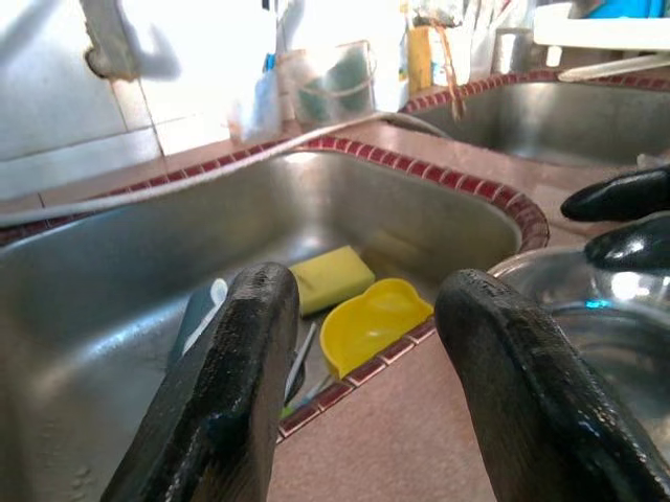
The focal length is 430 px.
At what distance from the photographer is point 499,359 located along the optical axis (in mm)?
73

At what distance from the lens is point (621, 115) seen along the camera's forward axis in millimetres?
681

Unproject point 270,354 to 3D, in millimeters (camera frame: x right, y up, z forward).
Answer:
(-12, -18, 71)

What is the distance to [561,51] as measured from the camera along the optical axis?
76.5cm

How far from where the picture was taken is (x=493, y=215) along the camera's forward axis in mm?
362

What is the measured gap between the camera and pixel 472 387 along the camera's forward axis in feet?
0.287

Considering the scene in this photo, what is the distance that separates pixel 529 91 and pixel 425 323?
0.693 m

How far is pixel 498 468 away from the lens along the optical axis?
0.075 metres

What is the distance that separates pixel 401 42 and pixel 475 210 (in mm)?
300

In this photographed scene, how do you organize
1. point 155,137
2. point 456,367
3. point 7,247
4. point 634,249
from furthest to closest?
point 155,137 > point 7,247 > point 634,249 > point 456,367

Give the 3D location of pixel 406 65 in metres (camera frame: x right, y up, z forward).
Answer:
(0.094, 0.257, 0.585)

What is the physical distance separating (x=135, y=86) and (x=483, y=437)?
0.507 meters

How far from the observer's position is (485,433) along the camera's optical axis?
81mm

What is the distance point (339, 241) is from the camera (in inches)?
21.57

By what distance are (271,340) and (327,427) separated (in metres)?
0.122

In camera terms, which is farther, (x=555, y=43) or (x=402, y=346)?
(x=555, y=43)

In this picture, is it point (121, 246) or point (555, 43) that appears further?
point (555, 43)

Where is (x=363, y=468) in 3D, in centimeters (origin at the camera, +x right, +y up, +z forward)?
(0.9, -8.4, 16.2)

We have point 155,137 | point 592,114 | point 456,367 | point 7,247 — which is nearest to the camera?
point 456,367

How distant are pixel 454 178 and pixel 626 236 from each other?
0.210m

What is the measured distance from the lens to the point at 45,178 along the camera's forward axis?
44.1 centimetres

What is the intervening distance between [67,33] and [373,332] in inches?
16.22

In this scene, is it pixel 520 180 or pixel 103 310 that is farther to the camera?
pixel 103 310
